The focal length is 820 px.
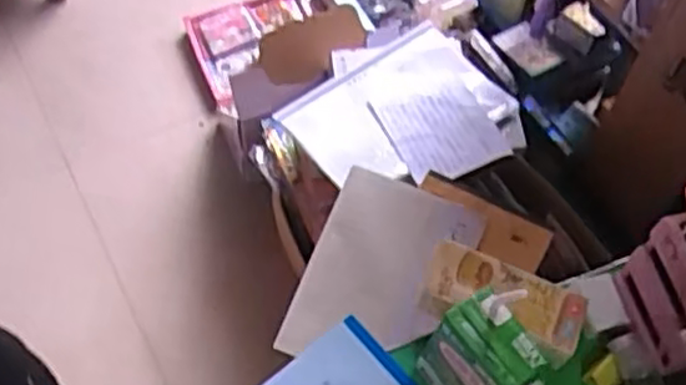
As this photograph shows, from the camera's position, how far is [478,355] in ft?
1.69

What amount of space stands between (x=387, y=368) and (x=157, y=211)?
1.03 metres

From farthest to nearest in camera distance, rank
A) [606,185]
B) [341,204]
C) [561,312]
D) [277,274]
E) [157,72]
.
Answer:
[157,72] > [277,274] > [606,185] > [341,204] > [561,312]

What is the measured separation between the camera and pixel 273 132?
1292 millimetres

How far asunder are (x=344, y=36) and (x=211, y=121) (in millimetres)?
363

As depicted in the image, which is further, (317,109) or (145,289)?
(145,289)

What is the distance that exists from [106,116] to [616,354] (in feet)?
4.15

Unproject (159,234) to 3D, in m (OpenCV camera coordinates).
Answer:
(-0.350, 0.081, 1.545)

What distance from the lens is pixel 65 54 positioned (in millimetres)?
1684

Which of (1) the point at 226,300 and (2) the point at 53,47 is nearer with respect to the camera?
(1) the point at 226,300

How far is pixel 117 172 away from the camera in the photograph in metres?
1.60

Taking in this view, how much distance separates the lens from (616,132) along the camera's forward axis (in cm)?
115.3

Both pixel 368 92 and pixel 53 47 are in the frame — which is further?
pixel 53 47

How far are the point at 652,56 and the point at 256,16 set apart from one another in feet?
2.91

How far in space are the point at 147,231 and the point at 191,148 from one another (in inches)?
7.04

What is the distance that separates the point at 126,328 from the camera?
58.66 inches

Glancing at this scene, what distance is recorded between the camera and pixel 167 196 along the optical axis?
5.122 feet

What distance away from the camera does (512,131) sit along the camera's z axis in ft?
3.92

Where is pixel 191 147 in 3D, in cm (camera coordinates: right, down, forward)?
(-29.4, -8.7, 158.0)

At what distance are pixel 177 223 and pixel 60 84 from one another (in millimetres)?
402

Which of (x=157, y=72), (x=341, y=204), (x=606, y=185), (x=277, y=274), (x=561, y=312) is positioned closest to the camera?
(x=561, y=312)

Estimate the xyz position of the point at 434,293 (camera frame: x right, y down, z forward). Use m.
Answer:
(0.067, 0.074, 0.603)

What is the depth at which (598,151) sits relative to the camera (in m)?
1.20
